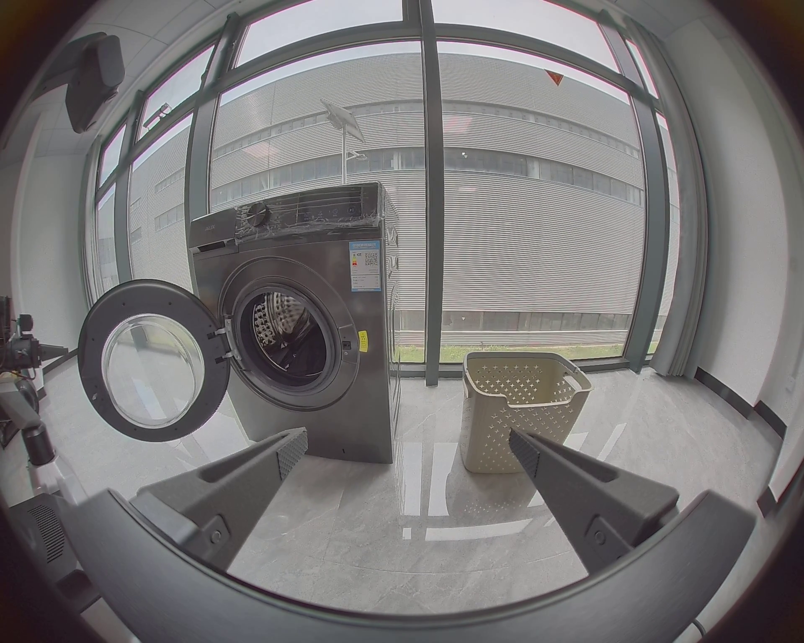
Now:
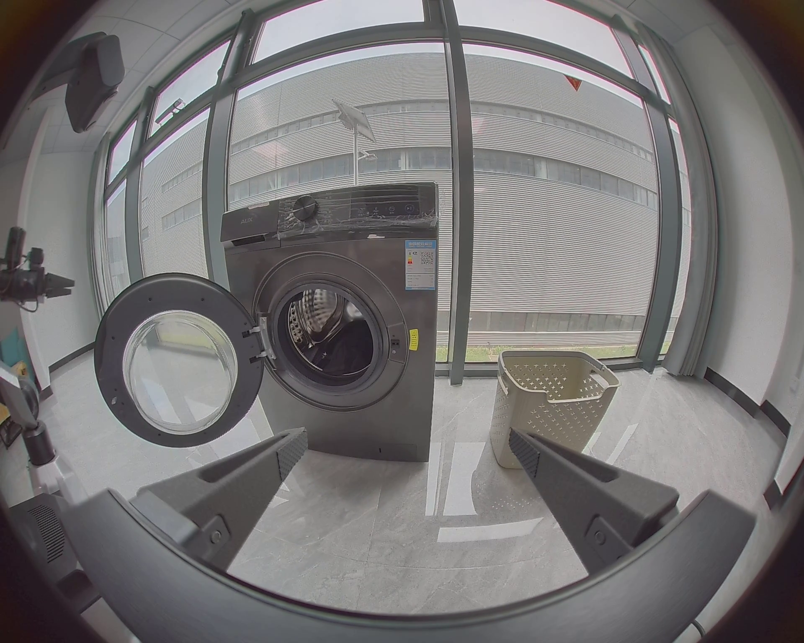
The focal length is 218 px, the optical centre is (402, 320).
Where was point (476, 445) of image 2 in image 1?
[448, 446]
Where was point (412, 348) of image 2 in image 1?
[363, 350]
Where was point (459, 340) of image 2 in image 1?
[432, 341]
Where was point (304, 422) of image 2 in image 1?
[271, 421]
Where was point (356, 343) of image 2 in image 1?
[319, 345]
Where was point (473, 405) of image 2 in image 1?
[447, 406]
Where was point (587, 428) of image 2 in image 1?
[558, 434]
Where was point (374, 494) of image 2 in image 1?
[336, 494]
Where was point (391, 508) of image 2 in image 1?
[352, 508]
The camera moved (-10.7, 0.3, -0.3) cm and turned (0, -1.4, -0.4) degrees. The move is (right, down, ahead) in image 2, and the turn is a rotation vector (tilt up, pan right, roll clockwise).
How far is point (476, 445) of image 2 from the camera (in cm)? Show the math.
Match in image 1: (448, 446)
Lens distortion: too large to triangulate
Depth by eye ≈ 73.7 cm
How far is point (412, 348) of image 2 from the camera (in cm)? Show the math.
Match in image 1: (363, 350)
Lens distortion: small
Without the rotation = (363, 350) rotated by (0, 1.4, 0.4) degrees = (368, 350)
Parallax in x = 368 − 412 = -44 px
Pixels from centre = 368 − 402 = -34 px
Depth = (focal length × move right − pixels from centre × move ahead) ÷ parallax = (218 × (-10.7) − (-34) × (-0.3)) ÷ (-44) = (-2332.6 − 10.2) ÷ (-44) = -2342.8 ÷ (-44) = 53.2 cm
